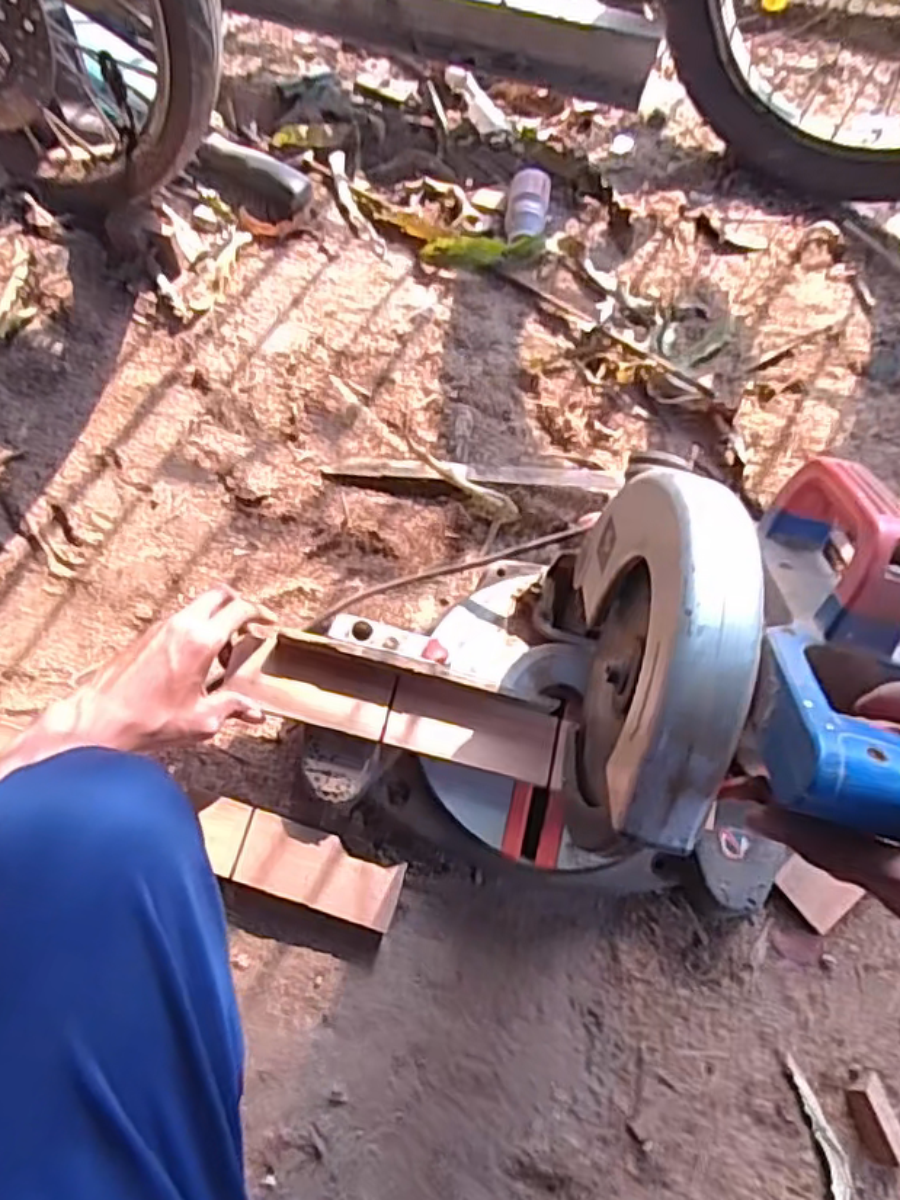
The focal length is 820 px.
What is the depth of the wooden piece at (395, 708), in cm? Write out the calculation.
Edges: (228, 662), (563, 747)
True size ≈ 25.7 cm
Size in the image = sqrt((563 - 228)^2 + (747 - 662)^2) = 346 px
Distance = focal length * true size / size in the image = 820 * 25.7 / 346 = 60.9 cm
